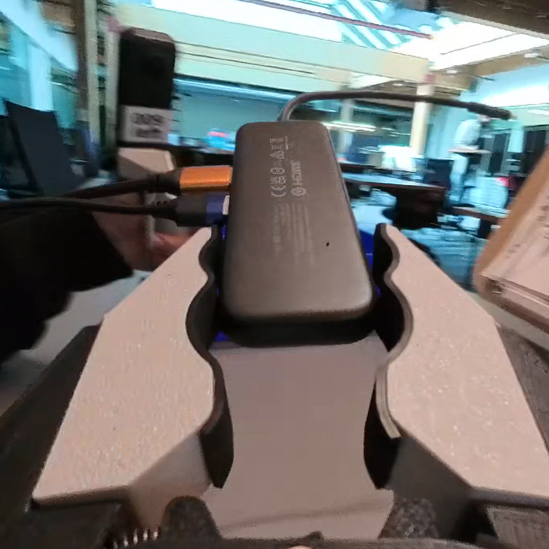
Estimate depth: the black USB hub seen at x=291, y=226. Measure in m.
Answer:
approximately 0.126 m
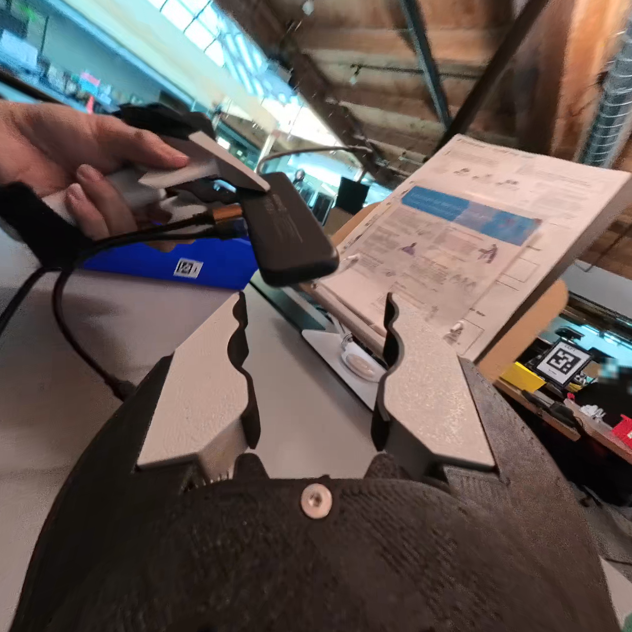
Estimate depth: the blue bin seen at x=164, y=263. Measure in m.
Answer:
approximately 0.396 m
